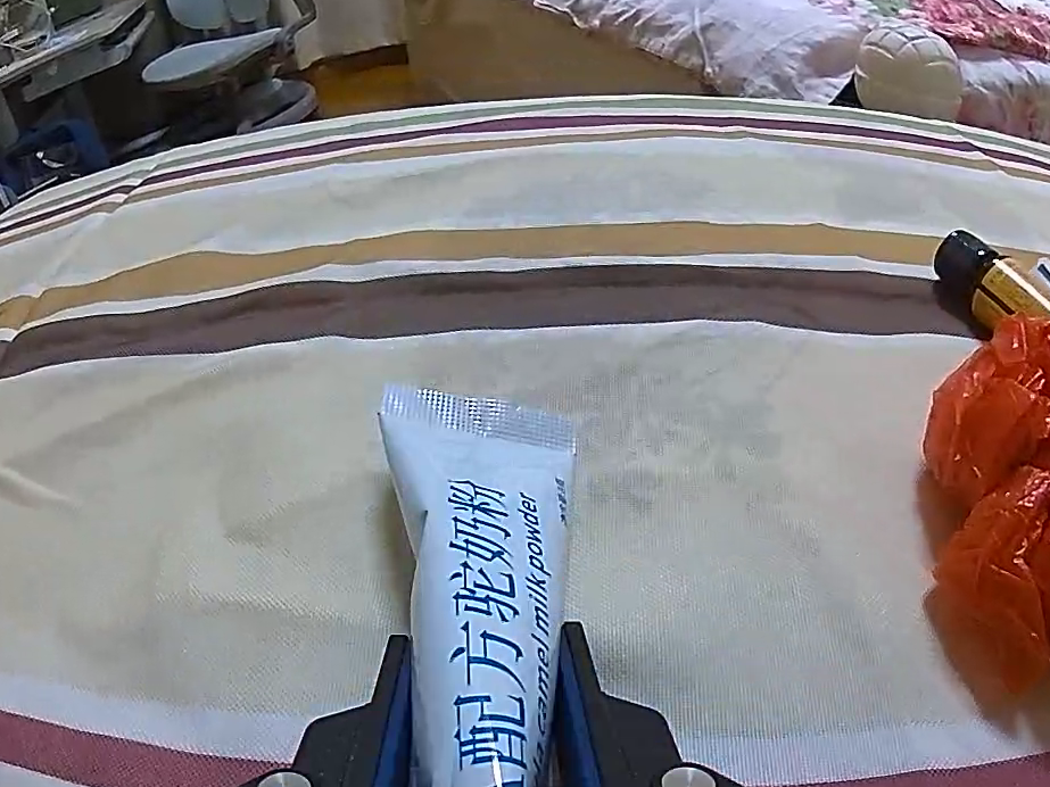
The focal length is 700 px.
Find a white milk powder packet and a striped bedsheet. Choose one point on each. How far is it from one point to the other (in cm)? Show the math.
White milk powder packet: pixel (482, 585), depth ≈ 10.2 cm
Striped bedsheet: pixel (133, 516), depth ≈ 15.7 cm
Difference across the image ≈ 8.7 cm
Depth difference = 15.7 − 10.2 = 5.5 cm
Distance = √(difference across the image² + depth difference²) = √(8.7² + 5.5²) = 10.3 cm
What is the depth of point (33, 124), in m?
1.465
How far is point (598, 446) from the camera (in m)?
0.155
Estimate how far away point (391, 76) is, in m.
2.200
